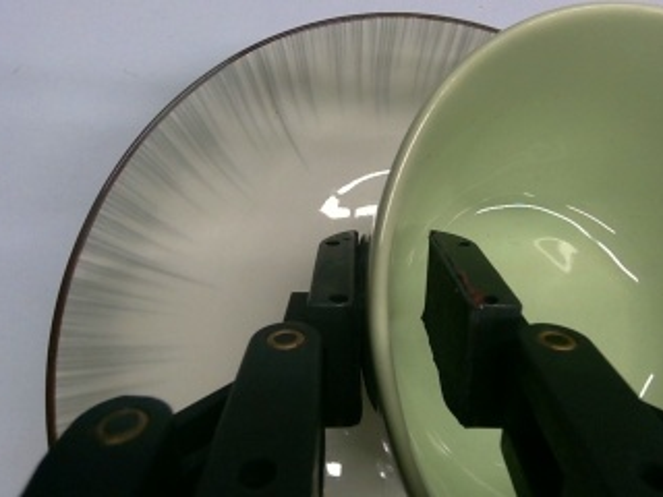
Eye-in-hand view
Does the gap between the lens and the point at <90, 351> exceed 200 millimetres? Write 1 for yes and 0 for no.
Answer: 0
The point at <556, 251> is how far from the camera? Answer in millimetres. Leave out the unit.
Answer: 130
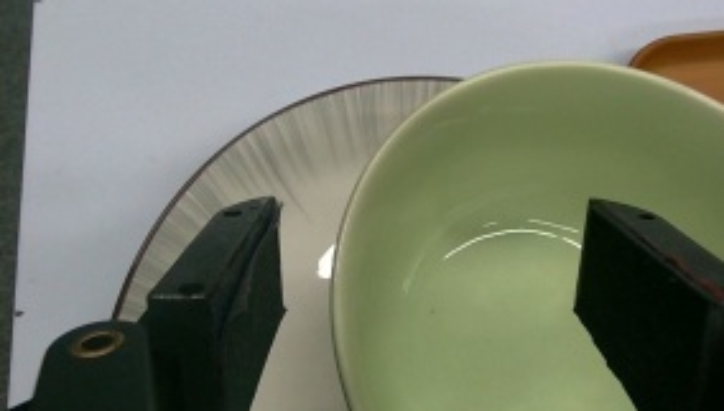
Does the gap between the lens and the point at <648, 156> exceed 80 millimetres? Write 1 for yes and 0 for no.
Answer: 1
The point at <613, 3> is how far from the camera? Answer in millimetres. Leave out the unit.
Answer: 235
